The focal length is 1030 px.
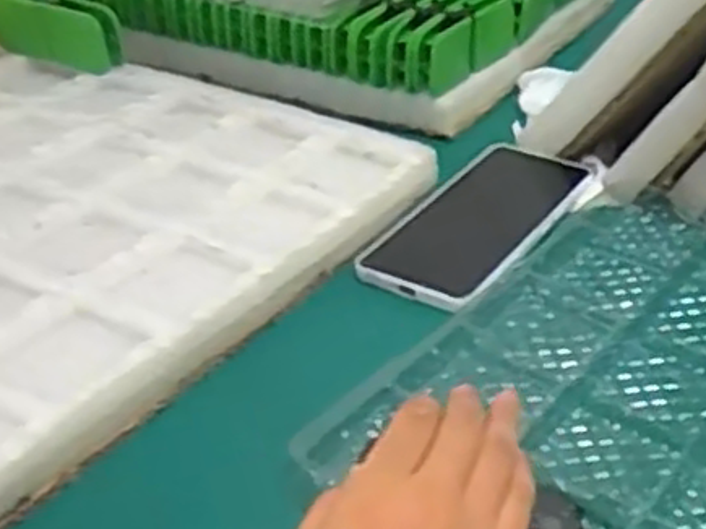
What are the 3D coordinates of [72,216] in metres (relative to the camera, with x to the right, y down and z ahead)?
(-0.149, -0.029, 0.632)

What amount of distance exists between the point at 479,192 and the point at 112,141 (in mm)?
236

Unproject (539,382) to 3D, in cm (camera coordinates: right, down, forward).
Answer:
(9.4, 6.0, 51.9)

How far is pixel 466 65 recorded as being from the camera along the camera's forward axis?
2.466ft

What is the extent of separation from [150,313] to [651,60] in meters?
0.310

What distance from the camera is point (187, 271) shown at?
58.0 cm

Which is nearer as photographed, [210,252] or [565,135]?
[210,252]

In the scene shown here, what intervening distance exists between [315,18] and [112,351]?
0.990ft

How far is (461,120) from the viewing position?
2.455ft

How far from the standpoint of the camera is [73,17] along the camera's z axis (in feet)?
2.557

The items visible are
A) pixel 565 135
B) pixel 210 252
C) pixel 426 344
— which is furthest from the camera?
pixel 565 135

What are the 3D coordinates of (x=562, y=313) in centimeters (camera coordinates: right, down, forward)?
(11.5, 2.8, 56.3)

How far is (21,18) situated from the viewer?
79.9 centimetres

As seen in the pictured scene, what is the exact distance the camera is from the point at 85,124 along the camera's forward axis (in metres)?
0.730

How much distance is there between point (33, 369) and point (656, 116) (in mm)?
356

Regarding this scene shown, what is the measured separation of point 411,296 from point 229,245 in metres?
0.100

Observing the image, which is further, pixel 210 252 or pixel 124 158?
pixel 124 158

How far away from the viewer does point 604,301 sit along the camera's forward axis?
0.564 metres

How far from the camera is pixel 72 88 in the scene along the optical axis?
0.779 meters

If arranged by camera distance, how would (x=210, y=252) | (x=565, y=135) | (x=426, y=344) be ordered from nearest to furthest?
(x=426, y=344) < (x=210, y=252) < (x=565, y=135)

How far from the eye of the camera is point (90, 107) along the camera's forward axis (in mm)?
752

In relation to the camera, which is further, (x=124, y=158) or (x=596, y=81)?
(x=124, y=158)

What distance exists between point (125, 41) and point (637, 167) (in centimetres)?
41.4
